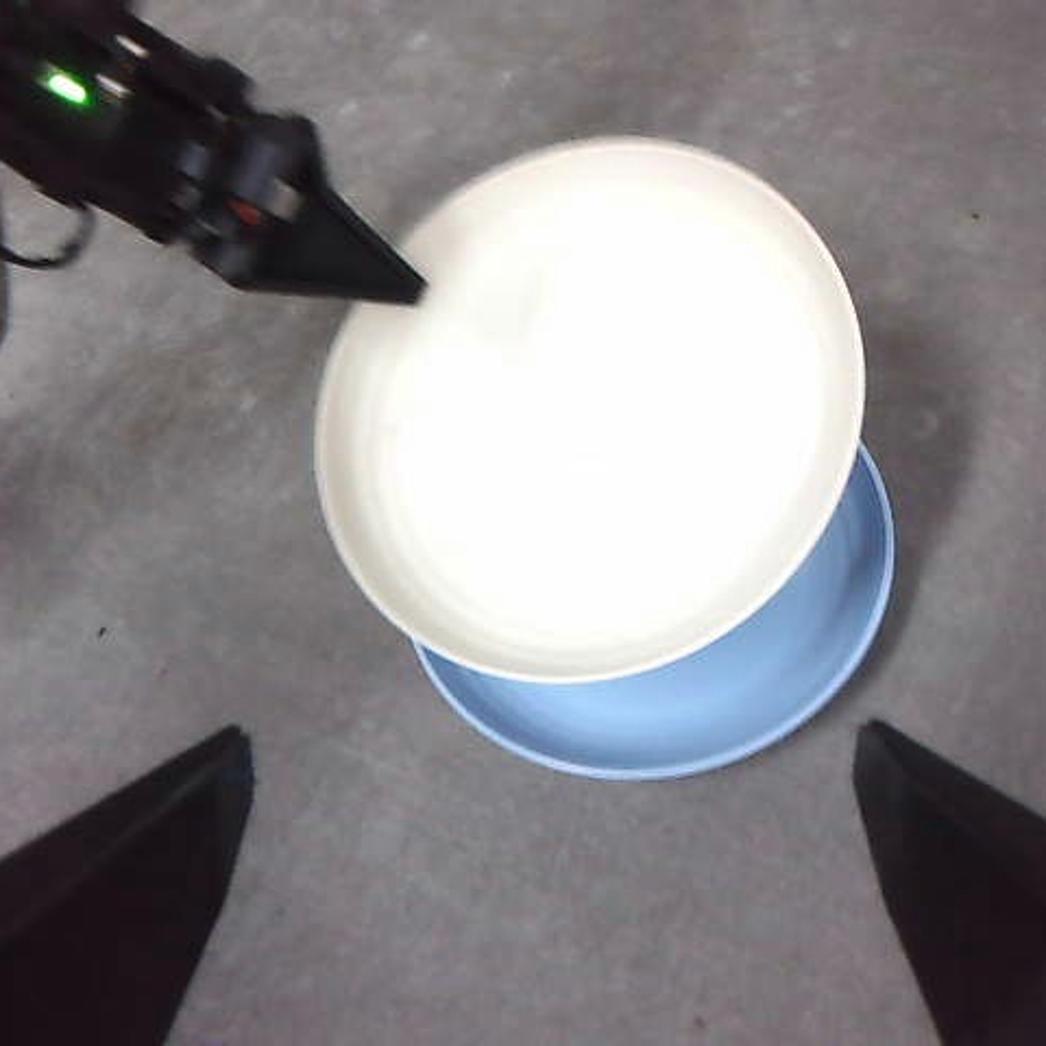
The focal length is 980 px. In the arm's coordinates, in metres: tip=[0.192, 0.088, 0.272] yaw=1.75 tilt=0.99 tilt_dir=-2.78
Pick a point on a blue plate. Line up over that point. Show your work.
Blue plate: pixel (711, 707)
Spot straight below the gripper: (748, 1030)
Offset right in the image ≈ -0.002 m
Offset up in the image ≈ 0.108 m
Image right, in the arm's axes = (cos(yaw), sin(yaw)) = (cos(1.75), sin(1.75)) = (-0.178, 0.984)
Image up, in the arm's axes = (-sin(yaw), cos(yaw)) = (-0.984, -0.178)
Move = offset right * image right + offset up * image up = -0.002 * (-0.178, 0.984) + 0.108 * (-0.984, -0.178) = (-0.106, -0.021) m
Goal = tip + move = (0.192, 0.088) + (-0.106, -0.021) = (0.086, 0.067) m
Distance to move = sqrt((-0.106)^2 + (-0.021)^2) = 0.108 m
Lined up before moving (within 0.02 m)? 0.108 >= 0.02, so no
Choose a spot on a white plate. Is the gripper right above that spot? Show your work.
White plate: pixel (591, 402)
Spot straight below the gripper: (748, 1030)
Offset right in the image ≈ -0.030 m
Offset up in the image ≈ 0.201 m
Image right, in the arm's axes = (cos(yaw), sin(yaw)) = (cos(1.75), sin(1.75)) = (-0.178, 0.984)
Image up, in the arm's axes = (-sin(yaw), cos(yaw)) = (-0.984, -0.178)
Move = offset right * image right + offset up * image up = -0.030 * (-0.178, 0.984) + 0.201 * (-0.984, -0.178) = (-0.192, -0.065) m
Goal = tip + move = (0.192, 0.088) + (-0.192, -0.065) = (0.000, 0.023) m
Distance to move = sqrt((-0.192)^2 + (-0.065)^2) = 0.203 m
Lined up (within 0.02 m)? 0.203 >= 0.02, so no
